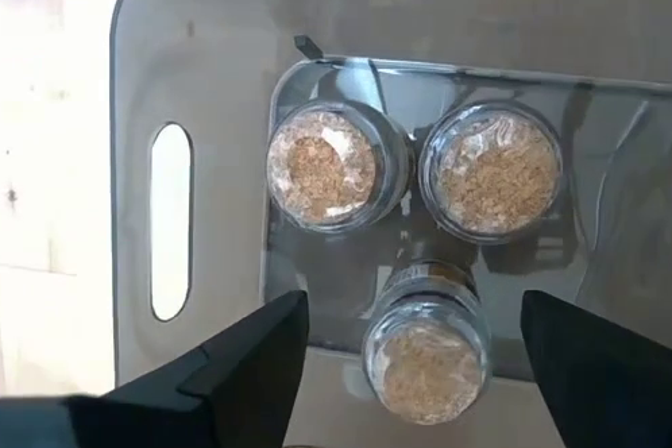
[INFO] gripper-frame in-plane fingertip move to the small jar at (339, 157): left 1.9 centimetres, up 3.7 centimetres
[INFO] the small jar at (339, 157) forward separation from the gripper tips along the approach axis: 1.8 centimetres
